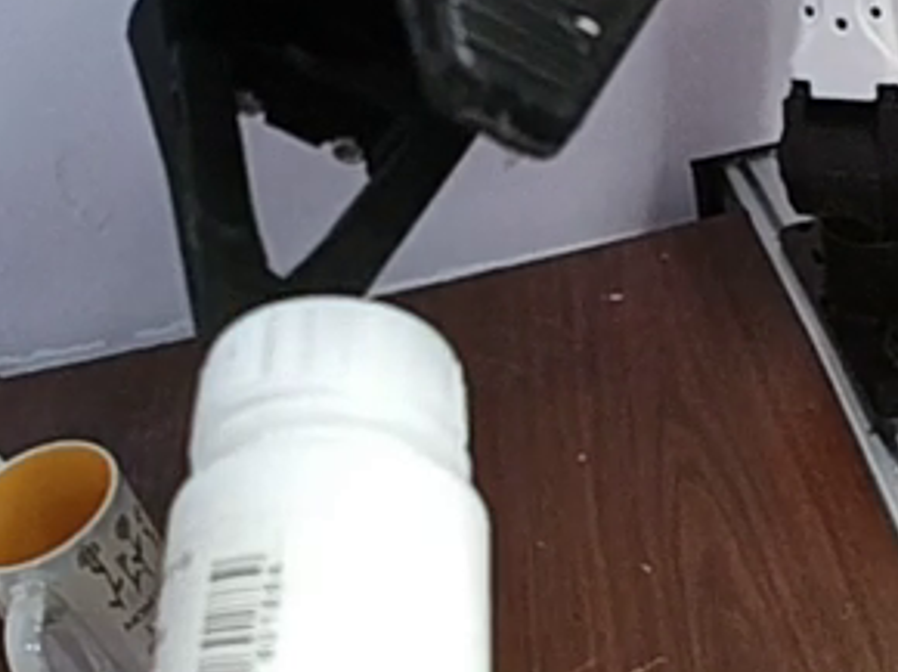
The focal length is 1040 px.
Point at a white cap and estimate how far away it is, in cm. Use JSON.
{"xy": [311, 360], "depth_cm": 9.9}
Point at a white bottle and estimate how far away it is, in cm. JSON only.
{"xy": [323, 624], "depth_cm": 8.1}
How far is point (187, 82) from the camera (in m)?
0.17
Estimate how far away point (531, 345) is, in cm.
63.7
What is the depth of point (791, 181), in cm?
48.9
